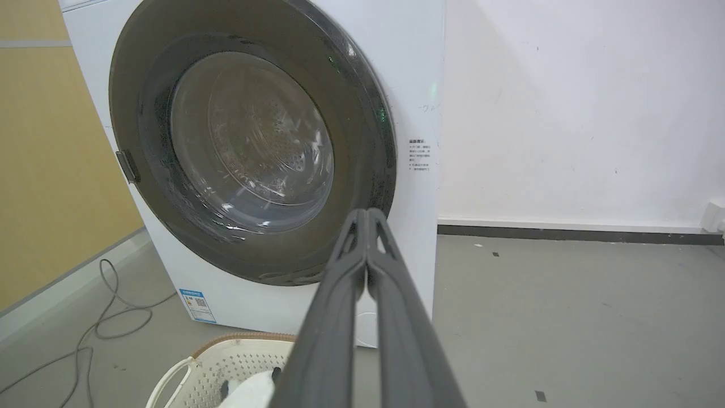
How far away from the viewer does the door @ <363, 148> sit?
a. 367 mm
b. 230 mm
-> a. 367 mm
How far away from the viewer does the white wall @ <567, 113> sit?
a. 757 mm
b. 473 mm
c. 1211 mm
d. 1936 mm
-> a. 757 mm
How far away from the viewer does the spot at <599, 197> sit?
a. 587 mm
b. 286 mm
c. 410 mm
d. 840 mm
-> d. 840 mm
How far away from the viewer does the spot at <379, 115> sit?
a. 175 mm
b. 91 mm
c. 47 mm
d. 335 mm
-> d. 335 mm
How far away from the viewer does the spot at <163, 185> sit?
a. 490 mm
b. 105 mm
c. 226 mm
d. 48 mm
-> a. 490 mm
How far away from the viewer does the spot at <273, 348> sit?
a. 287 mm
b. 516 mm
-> b. 516 mm
